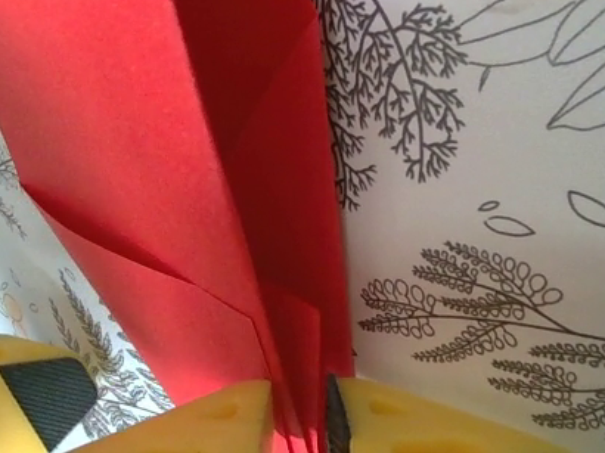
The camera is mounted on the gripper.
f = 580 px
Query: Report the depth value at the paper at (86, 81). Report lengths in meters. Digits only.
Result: 0.11
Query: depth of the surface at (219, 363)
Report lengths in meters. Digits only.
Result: 0.12
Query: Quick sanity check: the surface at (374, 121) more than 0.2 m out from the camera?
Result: No.
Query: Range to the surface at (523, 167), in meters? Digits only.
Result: 0.07
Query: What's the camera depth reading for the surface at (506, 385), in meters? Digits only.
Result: 0.08
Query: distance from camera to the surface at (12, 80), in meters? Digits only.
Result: 0.13
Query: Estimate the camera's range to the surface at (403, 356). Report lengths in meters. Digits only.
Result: 0.09
